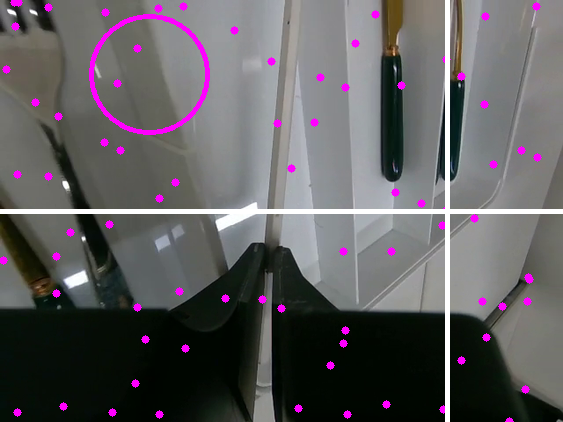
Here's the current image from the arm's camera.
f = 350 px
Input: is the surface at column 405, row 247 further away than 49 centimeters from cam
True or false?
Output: false
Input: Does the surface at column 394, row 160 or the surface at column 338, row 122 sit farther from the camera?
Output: the surface at column 394, row 160
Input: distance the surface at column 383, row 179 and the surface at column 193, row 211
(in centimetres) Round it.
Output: ~14 centimeters
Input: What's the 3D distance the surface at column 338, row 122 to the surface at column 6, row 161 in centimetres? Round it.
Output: ~13 centimeters
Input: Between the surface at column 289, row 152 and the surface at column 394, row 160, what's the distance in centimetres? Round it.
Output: ~8 centimeters
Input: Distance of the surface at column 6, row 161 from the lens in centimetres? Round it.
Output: ~11 centimeters
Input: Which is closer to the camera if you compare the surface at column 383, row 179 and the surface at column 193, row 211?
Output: the surface at column 193, row 211
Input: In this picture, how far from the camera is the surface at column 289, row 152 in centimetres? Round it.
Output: ~18 centimeters
